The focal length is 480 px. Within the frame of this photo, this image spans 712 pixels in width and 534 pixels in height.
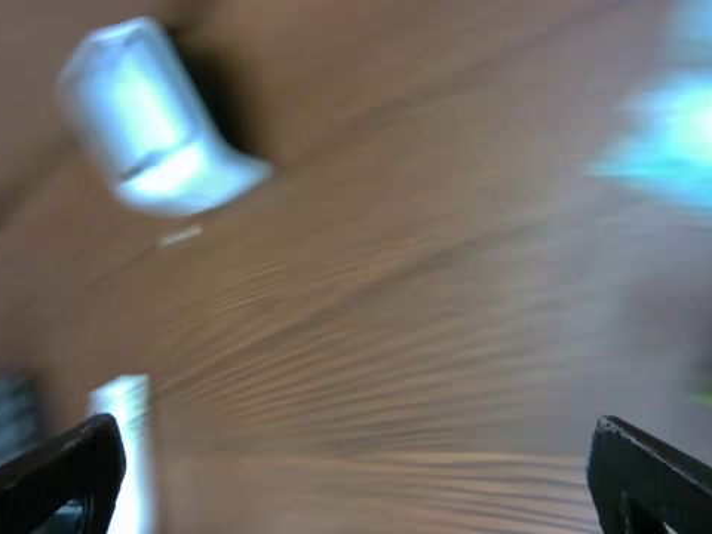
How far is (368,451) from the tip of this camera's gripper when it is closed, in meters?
0.246

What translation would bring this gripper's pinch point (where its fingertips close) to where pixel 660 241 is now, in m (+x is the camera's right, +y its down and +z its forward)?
(0.136, -0.046, 0.117)

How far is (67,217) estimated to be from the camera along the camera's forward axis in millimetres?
610

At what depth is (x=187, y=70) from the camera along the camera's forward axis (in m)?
0.424

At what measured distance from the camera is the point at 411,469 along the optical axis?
30.4 centimetres

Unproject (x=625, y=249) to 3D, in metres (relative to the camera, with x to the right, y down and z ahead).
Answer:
(0.124, -0.008, 0.221)

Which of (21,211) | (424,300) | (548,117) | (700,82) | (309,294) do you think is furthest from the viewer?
(21,211)

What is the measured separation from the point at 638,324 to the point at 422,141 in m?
0.149

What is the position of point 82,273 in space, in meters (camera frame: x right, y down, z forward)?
(-0.340, 0.008, 0.592)

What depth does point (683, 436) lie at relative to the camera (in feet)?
0.697

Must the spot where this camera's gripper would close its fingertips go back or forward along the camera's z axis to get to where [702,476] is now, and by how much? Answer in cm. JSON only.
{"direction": "back", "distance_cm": 2.7}

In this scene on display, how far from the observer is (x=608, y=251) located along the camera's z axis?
0.225 meters

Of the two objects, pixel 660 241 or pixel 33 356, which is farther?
pixel 33 356

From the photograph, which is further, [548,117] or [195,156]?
[195,156]

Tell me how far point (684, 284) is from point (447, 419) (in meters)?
0.144

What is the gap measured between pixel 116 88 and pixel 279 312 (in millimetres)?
200

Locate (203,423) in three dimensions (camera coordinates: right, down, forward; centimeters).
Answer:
(-14.1, 14.5, 44.6)

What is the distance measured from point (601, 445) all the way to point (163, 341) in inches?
18.12

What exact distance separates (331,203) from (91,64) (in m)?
0.203

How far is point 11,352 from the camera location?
2.557 feet

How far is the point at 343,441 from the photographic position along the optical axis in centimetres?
33.8

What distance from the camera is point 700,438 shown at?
208 mm

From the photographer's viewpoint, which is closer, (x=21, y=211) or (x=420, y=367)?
(x=420, y=367)

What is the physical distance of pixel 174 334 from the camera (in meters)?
0.468

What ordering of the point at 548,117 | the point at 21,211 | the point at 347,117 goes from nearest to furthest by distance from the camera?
the point at 548,117, the point at 347,117, the point at 21,211

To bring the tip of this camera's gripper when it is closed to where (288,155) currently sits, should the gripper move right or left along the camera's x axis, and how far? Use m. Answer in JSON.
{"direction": "left", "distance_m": 0.049}

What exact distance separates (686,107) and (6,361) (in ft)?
3.173
